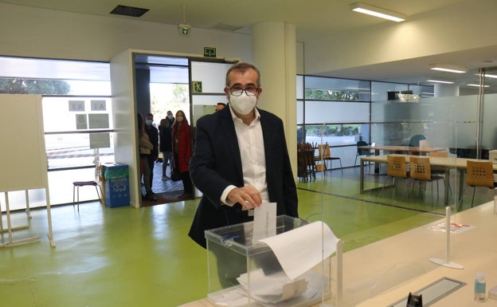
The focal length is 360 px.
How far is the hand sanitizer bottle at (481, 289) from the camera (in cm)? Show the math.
Edges: (480, 272), (480, 302)
True size ≈ 10.3 cm
Size in pixels = 302 - 272 = 30 px
Depth = focal length * true size / size in pixels = 360 * 10.3 / 30 = 123.6 cm
